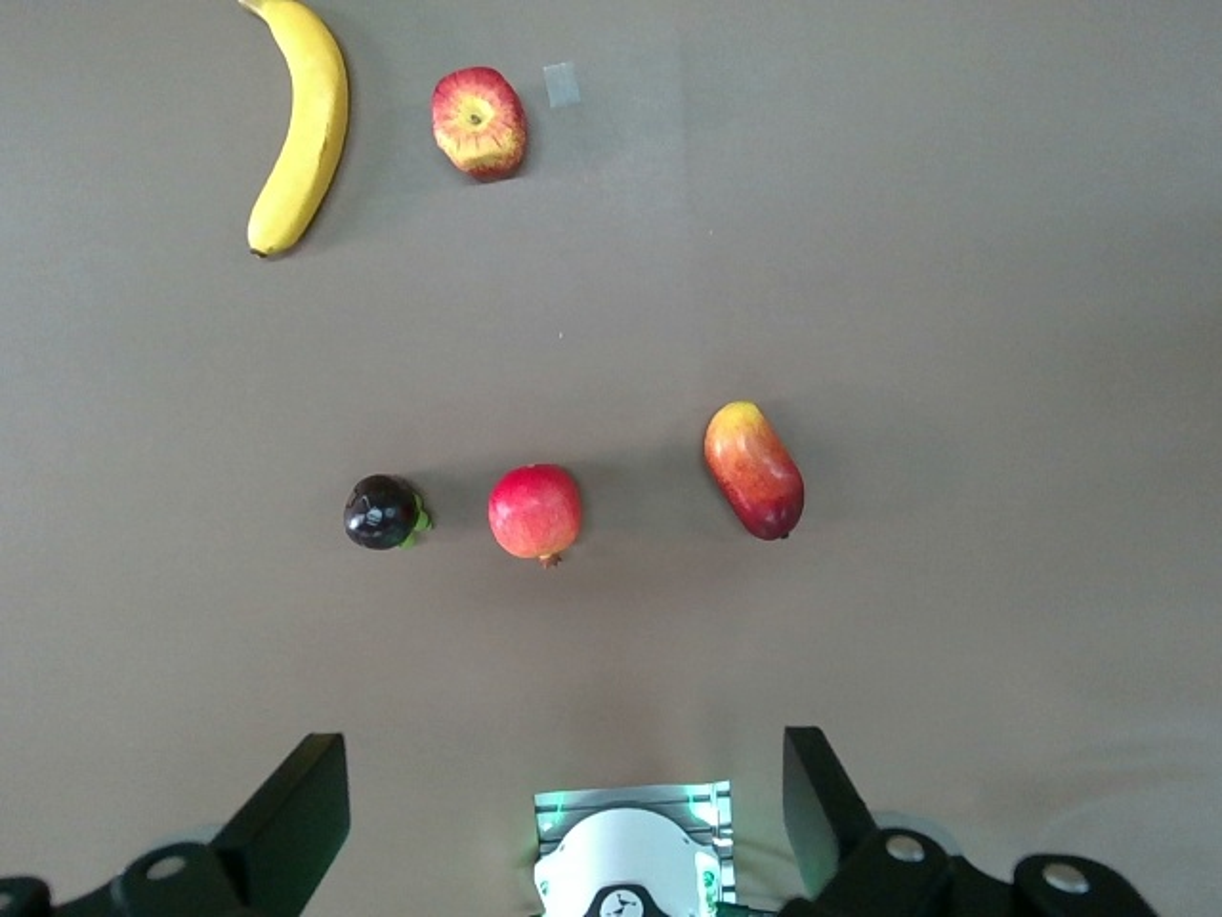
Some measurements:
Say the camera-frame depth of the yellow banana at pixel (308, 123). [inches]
21.8
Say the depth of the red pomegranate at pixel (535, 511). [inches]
23.2
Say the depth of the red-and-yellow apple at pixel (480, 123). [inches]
20.7
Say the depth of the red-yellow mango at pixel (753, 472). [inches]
23.4
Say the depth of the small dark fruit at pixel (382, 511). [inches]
23.7
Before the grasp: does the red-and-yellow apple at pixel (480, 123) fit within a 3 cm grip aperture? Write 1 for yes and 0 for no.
0
